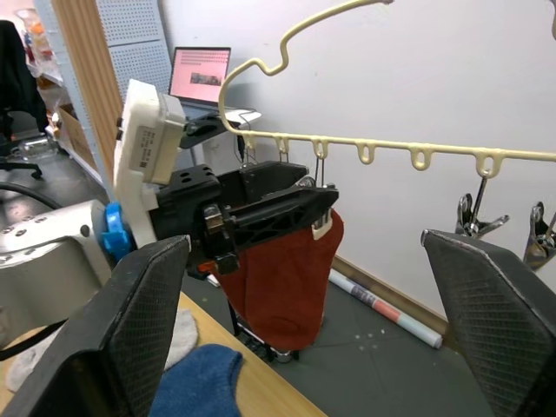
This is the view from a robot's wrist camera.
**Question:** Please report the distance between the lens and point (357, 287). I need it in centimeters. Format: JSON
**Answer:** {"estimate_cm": 124.1}

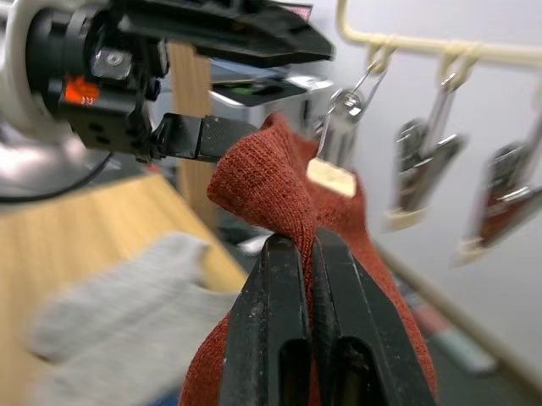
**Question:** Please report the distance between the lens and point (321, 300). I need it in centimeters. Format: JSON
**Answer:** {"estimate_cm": 6.9}

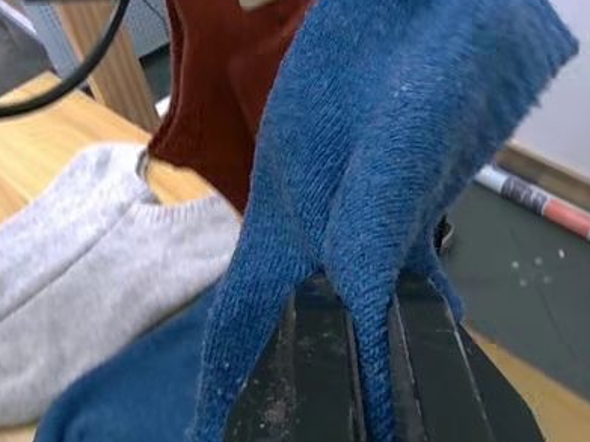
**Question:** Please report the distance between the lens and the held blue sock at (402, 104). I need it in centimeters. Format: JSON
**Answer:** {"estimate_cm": 9.2}

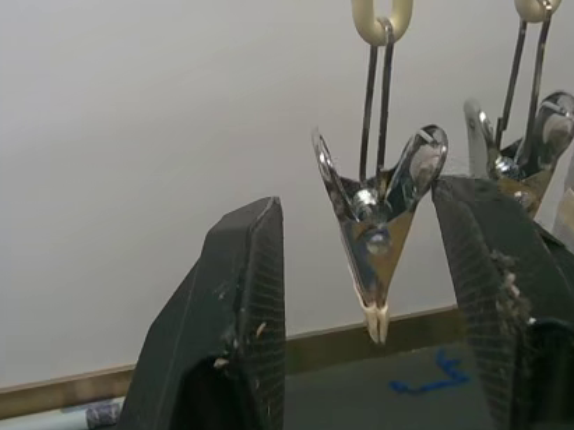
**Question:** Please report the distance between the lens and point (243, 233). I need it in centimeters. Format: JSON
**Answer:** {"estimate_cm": 8.7}

